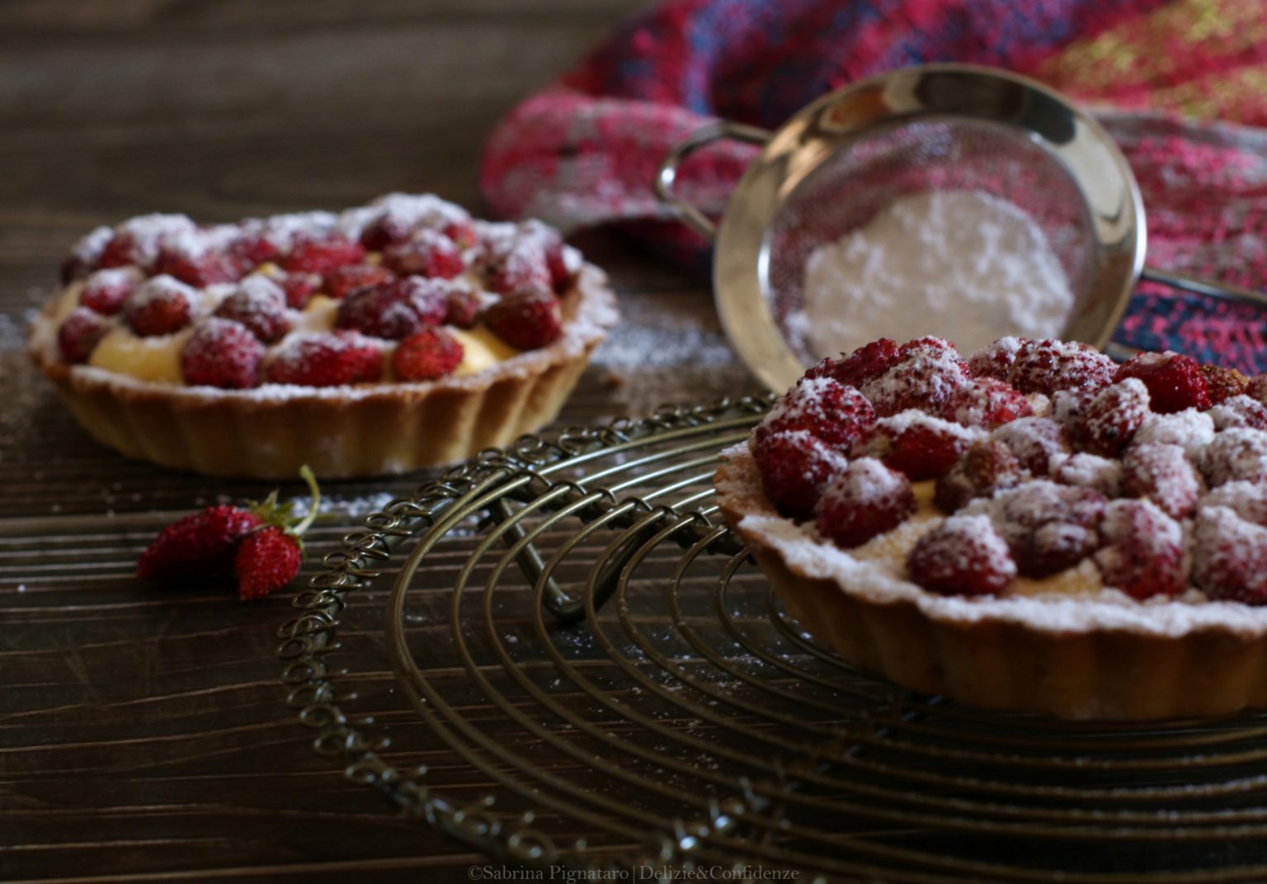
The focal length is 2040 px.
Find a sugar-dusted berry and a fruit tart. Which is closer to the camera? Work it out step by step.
Sugar-dusted berry: at (962, 558), depth ≈ 27.6 cm
Fruit tart: at (318, 336), depth ≈ 39.0 cm
Depths: 27.6 < 39.0
Closer to the camera: sugar-dusted berry
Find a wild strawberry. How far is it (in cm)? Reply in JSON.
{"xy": [1045, 524], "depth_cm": 27.8}
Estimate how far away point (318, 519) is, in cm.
38.4
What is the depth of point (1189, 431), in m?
0.293
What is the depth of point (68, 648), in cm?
34.0
